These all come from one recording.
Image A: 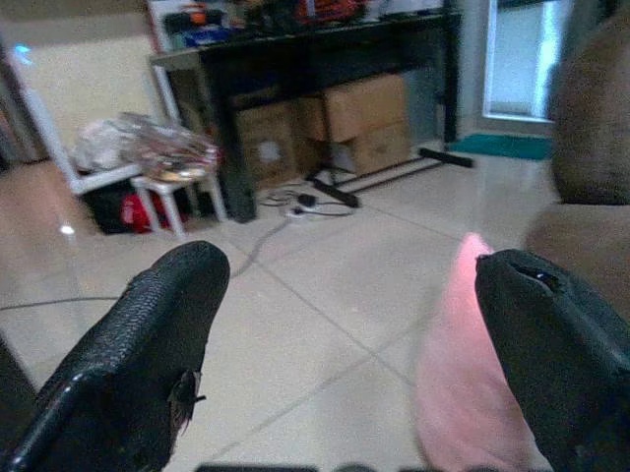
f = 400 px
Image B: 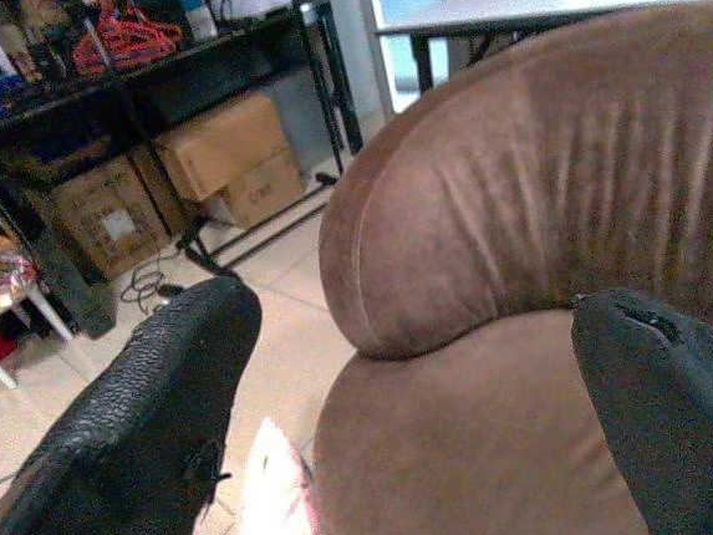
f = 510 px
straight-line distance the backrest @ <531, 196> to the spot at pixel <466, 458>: 34.9cm
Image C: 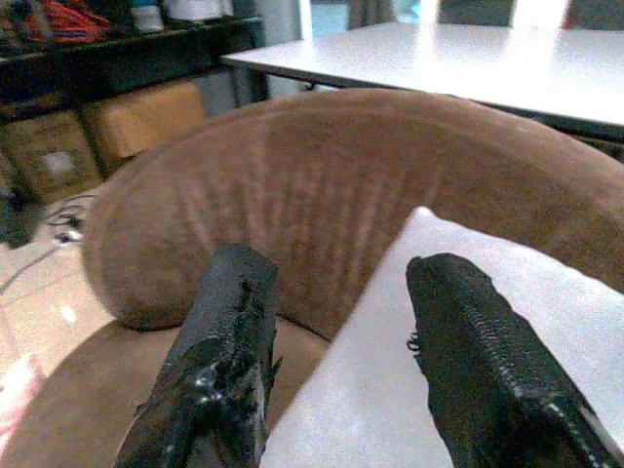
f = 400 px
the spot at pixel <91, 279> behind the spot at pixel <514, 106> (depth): 9.8cm
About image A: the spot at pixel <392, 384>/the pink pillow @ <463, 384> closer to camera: the pink pillow @ <463, 384>
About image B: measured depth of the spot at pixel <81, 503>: 13.1cm
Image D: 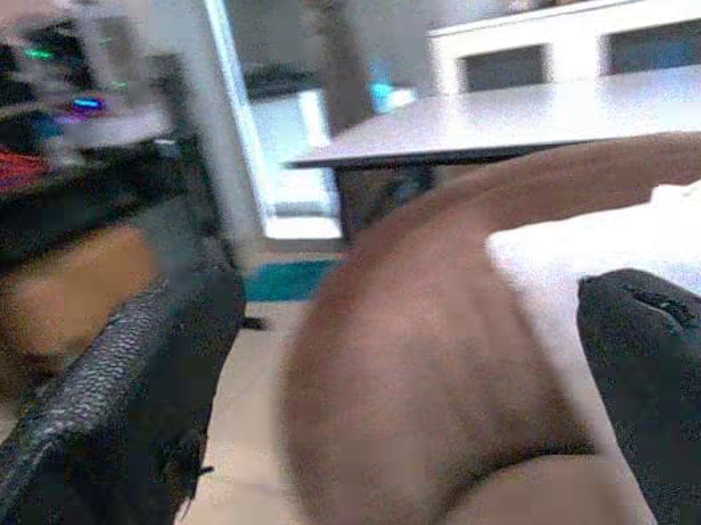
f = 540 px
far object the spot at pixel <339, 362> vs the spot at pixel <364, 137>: the spot at pixel <364, 137>
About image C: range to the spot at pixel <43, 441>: 52.5cm
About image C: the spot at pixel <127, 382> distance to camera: 58.8cm
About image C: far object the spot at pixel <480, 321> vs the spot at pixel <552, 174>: the spot at pixel <552, 174>
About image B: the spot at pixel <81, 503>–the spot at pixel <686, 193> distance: 66.2cm
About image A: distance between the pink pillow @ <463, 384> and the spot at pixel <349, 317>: 53.4cm
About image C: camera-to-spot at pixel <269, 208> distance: 63.3cm
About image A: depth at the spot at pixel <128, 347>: 6.3cm
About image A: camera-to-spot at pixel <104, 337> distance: 6.2cm
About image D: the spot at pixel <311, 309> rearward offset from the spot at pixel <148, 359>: 58.6cm
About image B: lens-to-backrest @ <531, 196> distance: 67.3cm
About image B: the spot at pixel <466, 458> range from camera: 54.6cm
